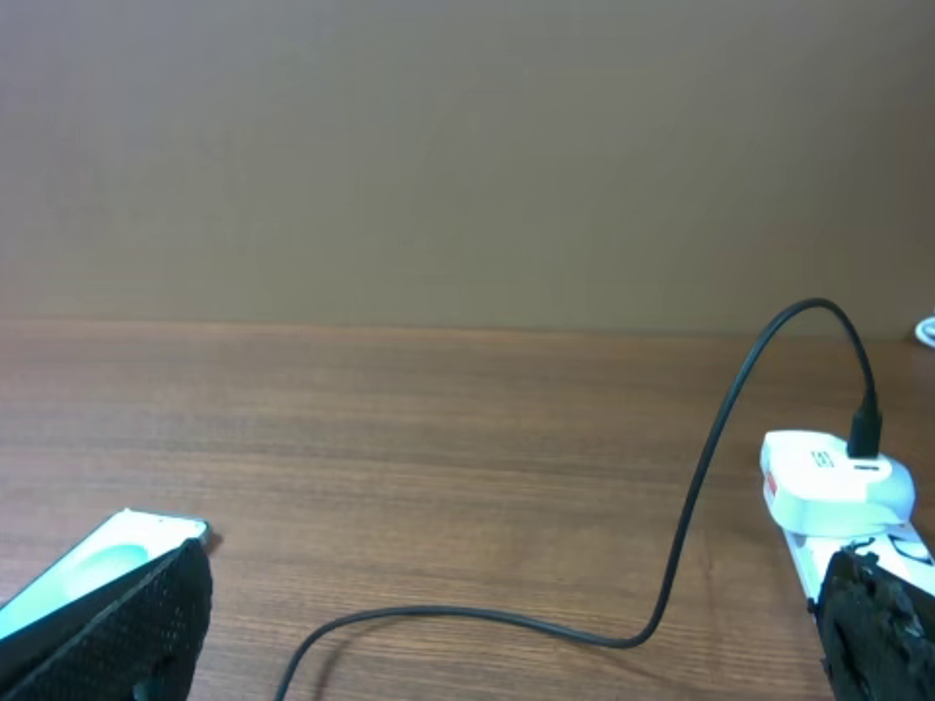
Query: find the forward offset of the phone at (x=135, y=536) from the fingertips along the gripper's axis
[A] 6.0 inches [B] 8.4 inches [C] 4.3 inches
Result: B
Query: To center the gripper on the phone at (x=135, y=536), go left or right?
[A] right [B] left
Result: B
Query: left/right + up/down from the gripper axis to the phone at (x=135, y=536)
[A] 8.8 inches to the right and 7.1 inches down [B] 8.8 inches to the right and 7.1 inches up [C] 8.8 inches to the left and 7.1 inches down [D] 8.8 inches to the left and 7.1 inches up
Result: C
